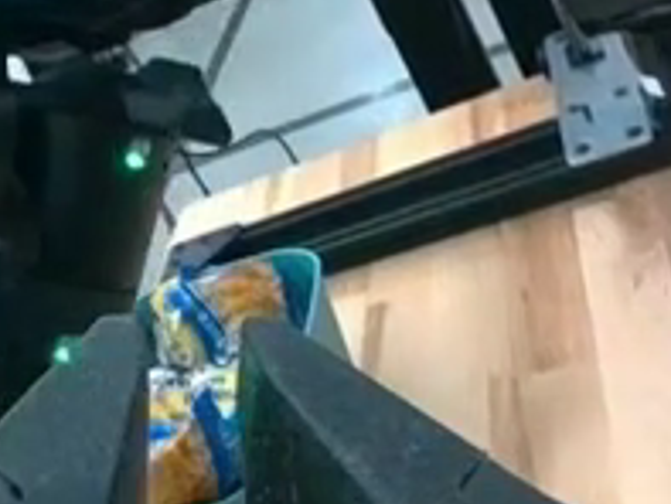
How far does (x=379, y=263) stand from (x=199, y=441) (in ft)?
0.927

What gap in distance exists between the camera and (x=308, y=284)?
0.627m

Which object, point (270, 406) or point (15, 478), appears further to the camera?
point (270, 406)

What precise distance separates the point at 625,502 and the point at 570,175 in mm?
251

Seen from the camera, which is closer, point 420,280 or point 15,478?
point 15,478

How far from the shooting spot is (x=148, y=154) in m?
0.313

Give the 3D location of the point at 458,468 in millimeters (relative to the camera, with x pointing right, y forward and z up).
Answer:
(8, 78, -14)

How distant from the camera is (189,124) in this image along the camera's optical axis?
0.330 metres

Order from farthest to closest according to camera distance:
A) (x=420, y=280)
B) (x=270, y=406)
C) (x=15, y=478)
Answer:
(x=420, y=280), (x=270, y=406), (x=15, y=478)

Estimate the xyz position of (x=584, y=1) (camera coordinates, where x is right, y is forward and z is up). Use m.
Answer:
(0.132, 0.642, 0.139)

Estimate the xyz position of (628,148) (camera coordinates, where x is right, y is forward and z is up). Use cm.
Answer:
(16.7, 70.1, 6.3)

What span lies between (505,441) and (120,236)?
1.035ft

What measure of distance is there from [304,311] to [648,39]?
25.9 cm

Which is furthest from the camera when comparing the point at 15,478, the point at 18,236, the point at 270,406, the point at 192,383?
the point at 192,383

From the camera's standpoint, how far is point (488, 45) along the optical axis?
3.844 ft

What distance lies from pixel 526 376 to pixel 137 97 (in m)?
0.345

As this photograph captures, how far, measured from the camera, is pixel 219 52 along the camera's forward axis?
365.8 cm

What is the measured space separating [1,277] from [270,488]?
0.724ft

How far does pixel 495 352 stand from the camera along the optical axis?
0.632 m

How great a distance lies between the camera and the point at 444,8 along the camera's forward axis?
3.609 feet

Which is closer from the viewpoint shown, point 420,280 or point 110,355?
point 110,355

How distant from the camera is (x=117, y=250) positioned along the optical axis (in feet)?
1.018

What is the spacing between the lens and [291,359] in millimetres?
97
